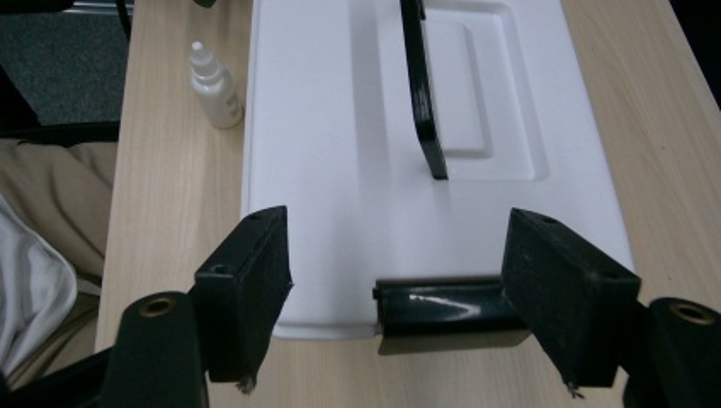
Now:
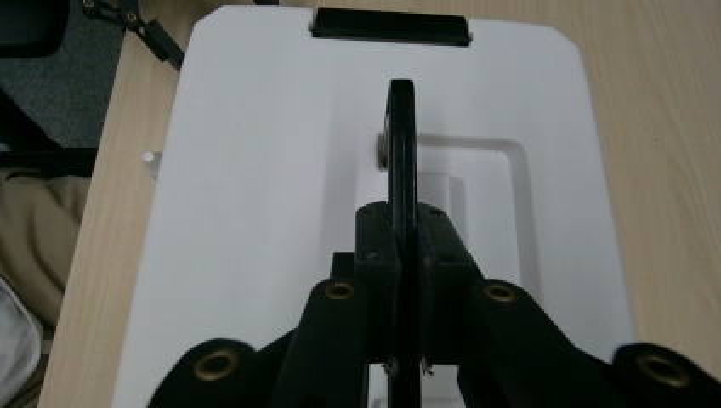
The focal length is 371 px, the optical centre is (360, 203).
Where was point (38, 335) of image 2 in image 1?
[73, 274]
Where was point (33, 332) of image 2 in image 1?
[67, 270]
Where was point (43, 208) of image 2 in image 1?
[62, 163]
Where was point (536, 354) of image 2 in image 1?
on the gripper
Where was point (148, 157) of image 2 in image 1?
[198, 55]
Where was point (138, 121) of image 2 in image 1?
[159, 64]
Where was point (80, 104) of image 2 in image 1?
[46, 121]
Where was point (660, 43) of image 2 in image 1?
out of view
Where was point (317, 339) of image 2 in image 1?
on the gripper
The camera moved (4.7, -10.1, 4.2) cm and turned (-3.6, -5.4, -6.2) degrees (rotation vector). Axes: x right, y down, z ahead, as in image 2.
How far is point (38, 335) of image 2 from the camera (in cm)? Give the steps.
In image 1: (73, 274)
Lens distortion: small
Corrected for the turn = (73, 274) rotated by (3.6, 5.4, 6.2) degrees = (123, 219)
Parallax in y = 219 - 335 = -116 px
Pixels from centre = 219 - 203 = 16 px
Depth = (focal length * move down - pixels from centre * move ahead) / parallax = (371 * (-10.1) - 16 * 4.2) / (-116) = (-3747.1 - 67.2) / (-116) = -3814.3 / (-116) = 32.9 cm
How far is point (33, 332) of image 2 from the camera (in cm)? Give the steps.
In image 1: (67, 270)
Lens distortion: small
Corrected for the turn = (67, 270) rotated by (3.6, 5.4, 6.2) degrees = (118, 215)
Parallax in y = 215 - 332 = -117 px
Pixels from centre = 215 - 203 = 12 px
Depth = (focal length * move down - pixels from centre * move ahead) / parallax = (371 * (-10.1) - 12 * 4.2) / (-117) = (-3747.1 - 50.4) / (-117) = -3797.5 / (-117) = 32.5 cm
